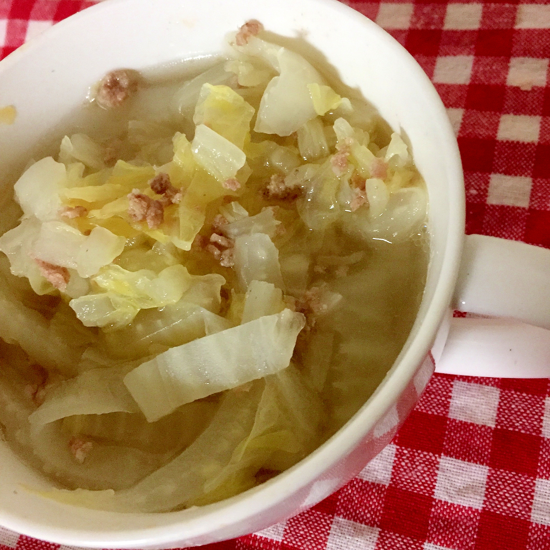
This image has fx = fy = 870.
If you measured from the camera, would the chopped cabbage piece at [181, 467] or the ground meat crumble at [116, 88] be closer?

the chopped cabbage piece

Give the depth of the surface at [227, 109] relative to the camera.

around 8.9 in

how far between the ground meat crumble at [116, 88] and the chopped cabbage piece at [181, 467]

around 4.4 in

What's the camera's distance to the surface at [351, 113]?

around 8.9 in

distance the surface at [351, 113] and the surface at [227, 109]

around 1.3 in

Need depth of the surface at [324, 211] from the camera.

around 8.7 in

